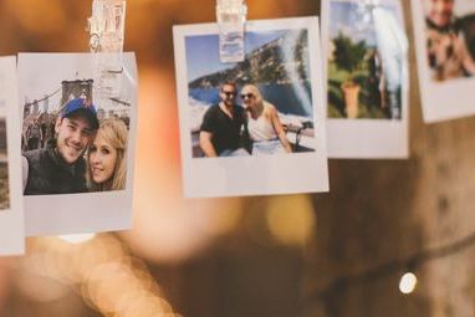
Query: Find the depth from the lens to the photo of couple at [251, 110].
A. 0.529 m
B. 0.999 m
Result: B.
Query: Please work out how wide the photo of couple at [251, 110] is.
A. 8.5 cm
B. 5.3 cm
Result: A.
